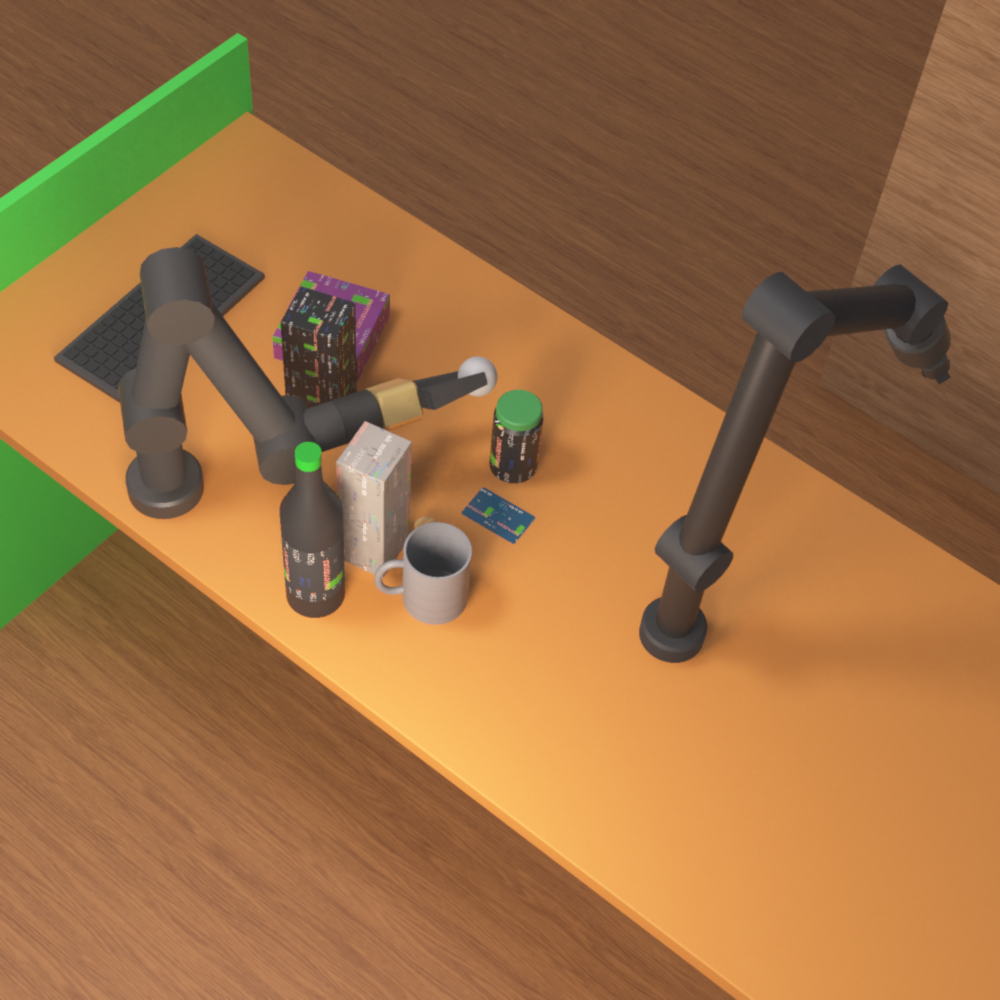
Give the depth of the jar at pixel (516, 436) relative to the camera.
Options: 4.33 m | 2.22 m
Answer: 2.22 m
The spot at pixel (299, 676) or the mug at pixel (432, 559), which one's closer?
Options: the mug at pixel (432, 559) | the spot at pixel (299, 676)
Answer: the mug at pixel (432, 559)
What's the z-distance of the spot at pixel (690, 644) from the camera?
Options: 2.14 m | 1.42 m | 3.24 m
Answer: 2.14 m
